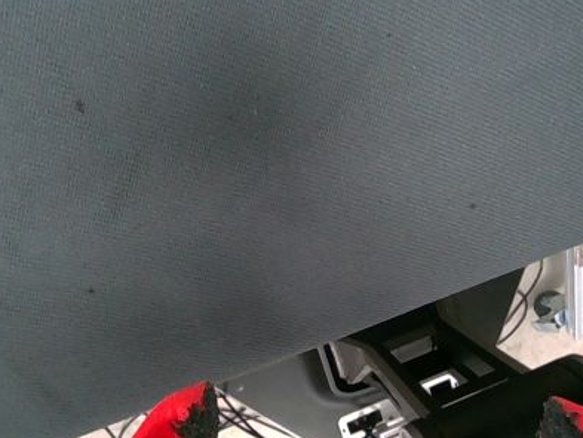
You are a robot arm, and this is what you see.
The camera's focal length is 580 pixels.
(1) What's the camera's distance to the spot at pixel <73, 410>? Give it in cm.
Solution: It's 16.0 cm away.
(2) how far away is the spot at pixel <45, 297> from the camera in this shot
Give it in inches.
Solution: It's 5.8 in away.
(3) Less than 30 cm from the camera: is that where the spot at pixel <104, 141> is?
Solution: yes
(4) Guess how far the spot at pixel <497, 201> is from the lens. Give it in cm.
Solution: About 16.9 cm from the camera.
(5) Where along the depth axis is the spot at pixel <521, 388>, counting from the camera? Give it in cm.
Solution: Its depth is about 46.8 cm.
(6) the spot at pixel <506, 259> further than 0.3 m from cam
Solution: no
